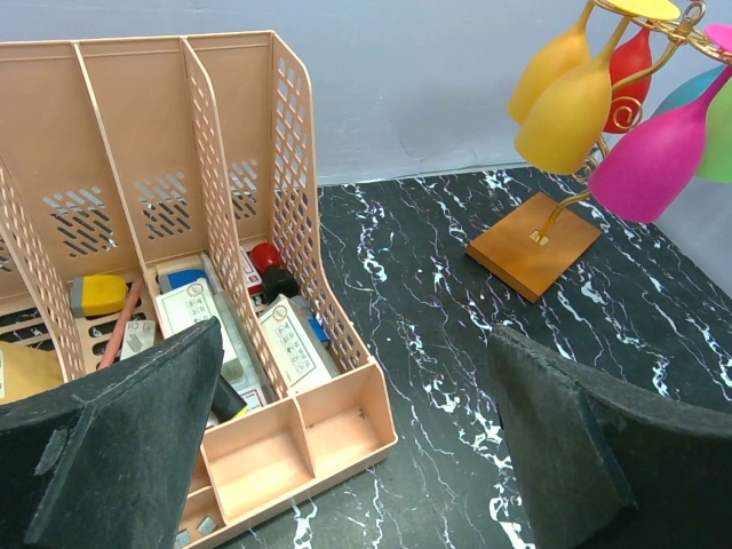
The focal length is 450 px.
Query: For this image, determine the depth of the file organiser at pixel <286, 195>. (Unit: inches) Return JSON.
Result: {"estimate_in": 19.3}
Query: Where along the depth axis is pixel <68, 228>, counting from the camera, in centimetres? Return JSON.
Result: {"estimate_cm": 44.8}
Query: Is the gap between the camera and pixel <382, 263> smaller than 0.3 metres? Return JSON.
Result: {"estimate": false}
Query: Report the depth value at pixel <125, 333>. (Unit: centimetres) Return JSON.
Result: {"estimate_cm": 46.6}
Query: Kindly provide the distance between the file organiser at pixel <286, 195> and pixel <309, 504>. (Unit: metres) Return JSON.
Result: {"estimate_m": 0.311}
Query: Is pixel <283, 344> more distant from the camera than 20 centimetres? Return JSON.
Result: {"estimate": true}
